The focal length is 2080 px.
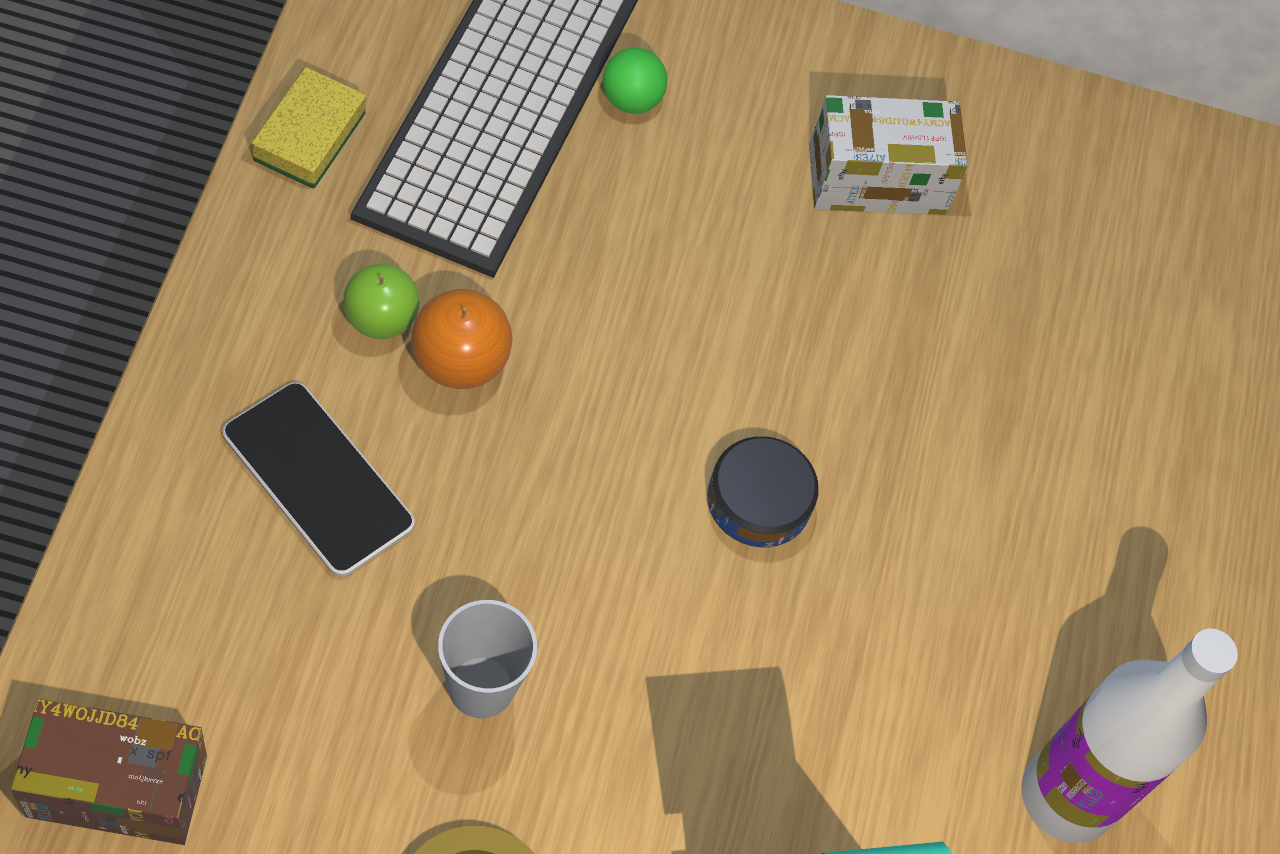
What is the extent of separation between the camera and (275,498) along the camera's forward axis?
160.5cm

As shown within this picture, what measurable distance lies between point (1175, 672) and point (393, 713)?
57.0 centimetres

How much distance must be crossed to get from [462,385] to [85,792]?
0.43m

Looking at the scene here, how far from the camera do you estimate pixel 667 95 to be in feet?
6.03

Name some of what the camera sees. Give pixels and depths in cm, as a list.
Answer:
- sponge [308,127]: 174.1 cm
- keyboard [490,126]: 177.7 cm

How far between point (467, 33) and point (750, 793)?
2.342 feet

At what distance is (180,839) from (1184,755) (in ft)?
2.29

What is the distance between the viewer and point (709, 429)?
1.69 meters

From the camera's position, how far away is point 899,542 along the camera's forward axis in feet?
5.45

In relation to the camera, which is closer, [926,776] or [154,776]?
[154,776]

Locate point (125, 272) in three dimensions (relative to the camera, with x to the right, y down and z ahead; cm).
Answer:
(-61.2, -18.4, 246.9)

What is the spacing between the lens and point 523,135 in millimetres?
1777

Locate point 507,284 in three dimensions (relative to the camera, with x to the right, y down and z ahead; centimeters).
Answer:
(-11.0, -11.9, 172.7)

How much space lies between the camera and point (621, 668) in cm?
158.3

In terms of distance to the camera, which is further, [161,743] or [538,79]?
[538,79]

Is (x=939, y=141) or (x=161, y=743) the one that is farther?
(x=939, y=141)

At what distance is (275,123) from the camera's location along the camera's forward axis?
1.74 meters

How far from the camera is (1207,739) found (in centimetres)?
161.5
